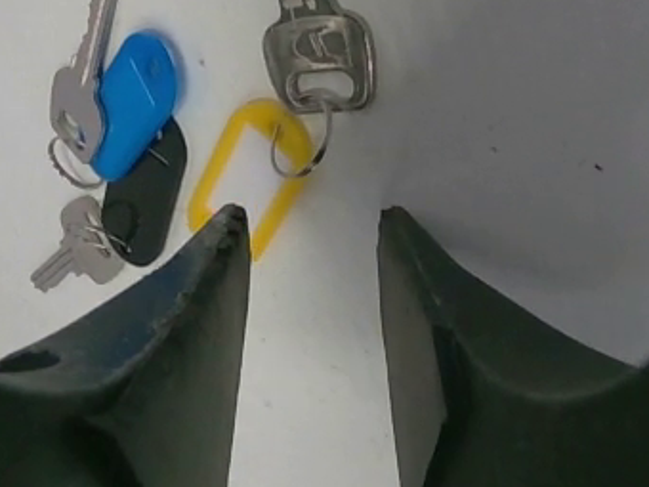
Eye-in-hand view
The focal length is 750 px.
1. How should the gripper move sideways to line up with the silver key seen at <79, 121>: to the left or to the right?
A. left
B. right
A.
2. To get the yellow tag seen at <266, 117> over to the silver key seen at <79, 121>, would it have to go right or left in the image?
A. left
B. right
A.
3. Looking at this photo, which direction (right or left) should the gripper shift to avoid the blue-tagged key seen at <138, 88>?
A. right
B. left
A.
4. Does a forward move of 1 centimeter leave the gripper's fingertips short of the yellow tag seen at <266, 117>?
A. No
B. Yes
B.
